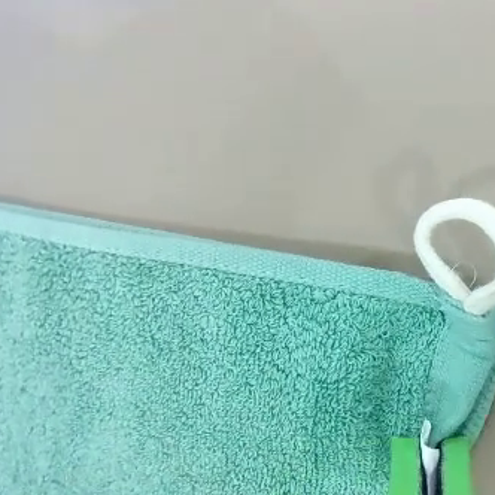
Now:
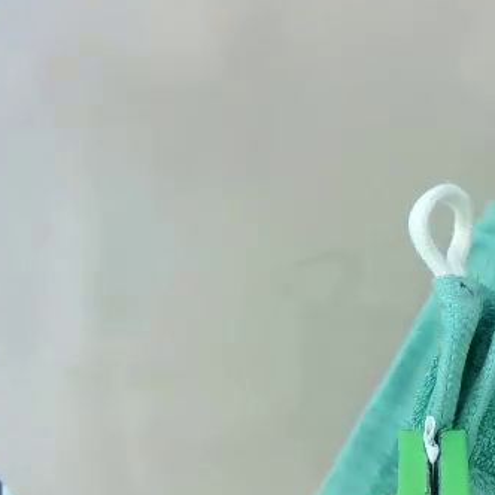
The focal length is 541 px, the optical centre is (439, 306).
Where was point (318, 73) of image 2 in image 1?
out of view
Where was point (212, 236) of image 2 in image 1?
out of view
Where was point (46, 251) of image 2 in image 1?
out of view
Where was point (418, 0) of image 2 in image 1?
out of view
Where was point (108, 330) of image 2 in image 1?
out of view
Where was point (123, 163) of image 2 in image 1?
out of view
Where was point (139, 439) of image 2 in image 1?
out of view
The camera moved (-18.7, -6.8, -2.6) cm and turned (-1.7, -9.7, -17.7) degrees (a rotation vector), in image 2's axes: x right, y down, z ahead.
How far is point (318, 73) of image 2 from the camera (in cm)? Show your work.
In image 1: out of view, so can't triangulate
Depth ~ 23.0 cm
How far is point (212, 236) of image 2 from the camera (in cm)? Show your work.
In image 1: out of view, so can't triangulate
Depth ~ 25.2 cm
